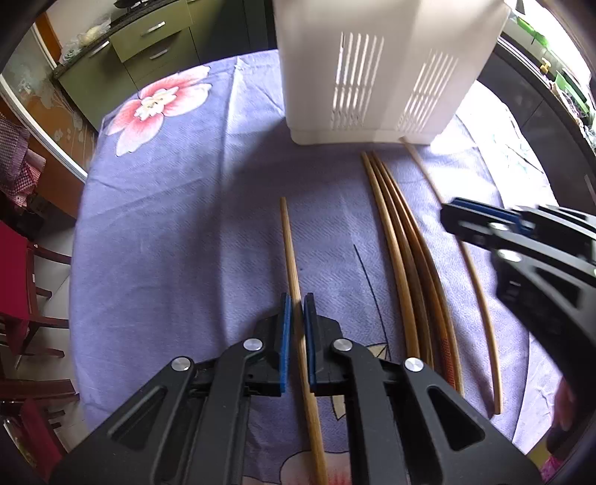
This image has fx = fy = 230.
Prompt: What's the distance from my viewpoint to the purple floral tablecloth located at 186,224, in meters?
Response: approximately 0.150 meters

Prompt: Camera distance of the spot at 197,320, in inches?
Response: approximately 5.1 inches

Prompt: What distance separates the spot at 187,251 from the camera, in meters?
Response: approximately 0.144 meters

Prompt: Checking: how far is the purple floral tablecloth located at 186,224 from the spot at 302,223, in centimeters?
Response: approximately 8.2 centimeters

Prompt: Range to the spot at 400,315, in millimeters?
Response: approximately 129 millimeters

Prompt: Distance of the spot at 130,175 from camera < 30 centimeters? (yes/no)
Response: yes

